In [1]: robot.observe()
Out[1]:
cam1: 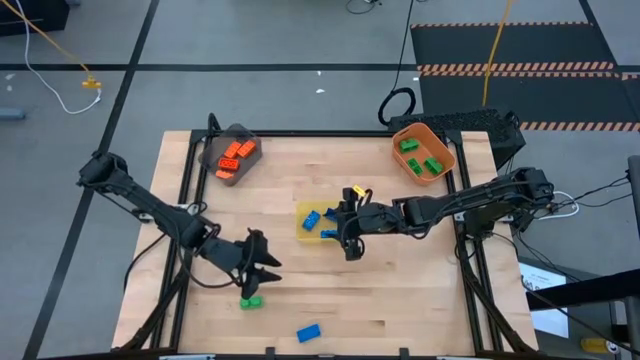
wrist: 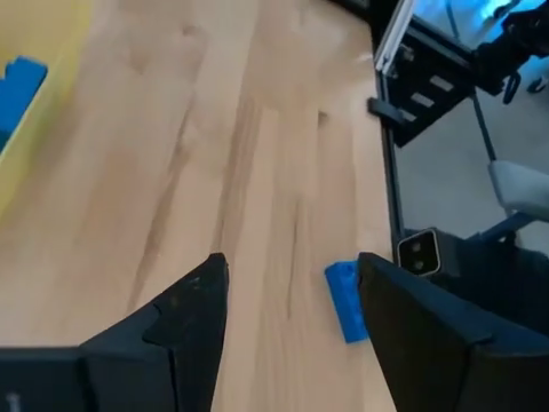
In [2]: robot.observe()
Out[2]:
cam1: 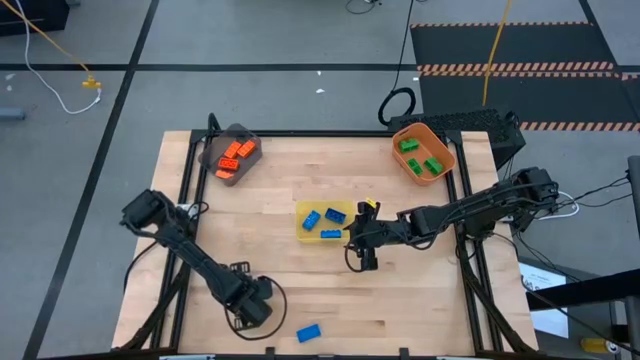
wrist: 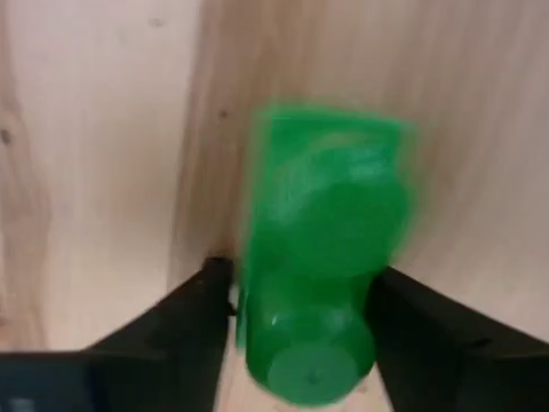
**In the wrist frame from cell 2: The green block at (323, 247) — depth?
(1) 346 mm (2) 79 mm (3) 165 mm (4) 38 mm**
(2) 79 mm

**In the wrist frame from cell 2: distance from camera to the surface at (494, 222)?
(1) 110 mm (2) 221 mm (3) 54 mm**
(1) 110 mm

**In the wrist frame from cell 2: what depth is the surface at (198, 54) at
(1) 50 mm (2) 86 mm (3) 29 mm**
(2) 86 mm

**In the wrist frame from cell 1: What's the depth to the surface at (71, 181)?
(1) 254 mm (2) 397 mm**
(1) 254 mm

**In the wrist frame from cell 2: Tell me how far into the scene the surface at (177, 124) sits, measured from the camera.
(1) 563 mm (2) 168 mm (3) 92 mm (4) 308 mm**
(3) 92 mm

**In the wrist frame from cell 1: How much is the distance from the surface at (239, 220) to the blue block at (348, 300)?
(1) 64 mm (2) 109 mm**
(2) 109 mm

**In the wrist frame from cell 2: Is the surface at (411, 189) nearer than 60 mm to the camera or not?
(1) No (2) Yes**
(1) No

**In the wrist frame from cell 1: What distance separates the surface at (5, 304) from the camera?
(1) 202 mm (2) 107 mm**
(1) 202 mm

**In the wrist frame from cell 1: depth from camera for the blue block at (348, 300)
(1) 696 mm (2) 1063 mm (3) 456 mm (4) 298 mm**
(4) 298 mm

